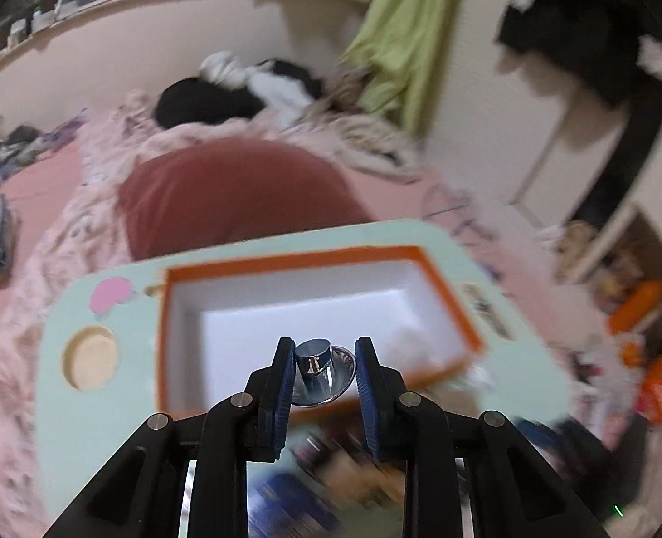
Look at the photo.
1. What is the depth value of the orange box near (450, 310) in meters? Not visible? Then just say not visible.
approximately 0.235 m
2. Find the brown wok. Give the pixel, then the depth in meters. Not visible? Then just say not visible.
not visible
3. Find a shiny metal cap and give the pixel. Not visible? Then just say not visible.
(321, 372)
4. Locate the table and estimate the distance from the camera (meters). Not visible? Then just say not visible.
(112, 401), 0.167 m
